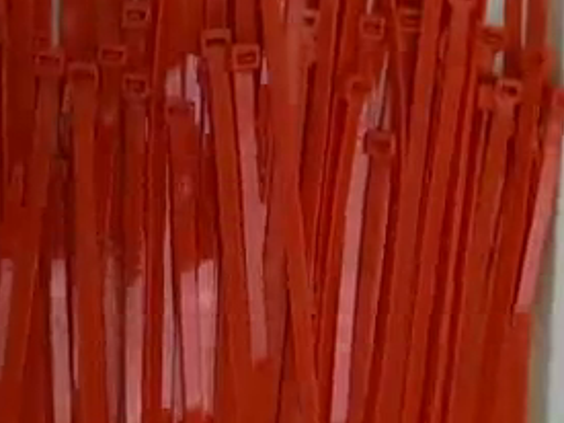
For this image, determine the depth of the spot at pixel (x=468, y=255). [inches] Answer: 11 in
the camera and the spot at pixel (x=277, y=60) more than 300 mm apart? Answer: no
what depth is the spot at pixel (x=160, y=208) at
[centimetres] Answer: 25 cm
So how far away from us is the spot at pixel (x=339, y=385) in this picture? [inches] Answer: 11 in
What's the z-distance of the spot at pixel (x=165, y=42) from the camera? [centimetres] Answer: 24 cm
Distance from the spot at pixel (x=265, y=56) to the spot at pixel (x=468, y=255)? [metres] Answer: 0.09 m
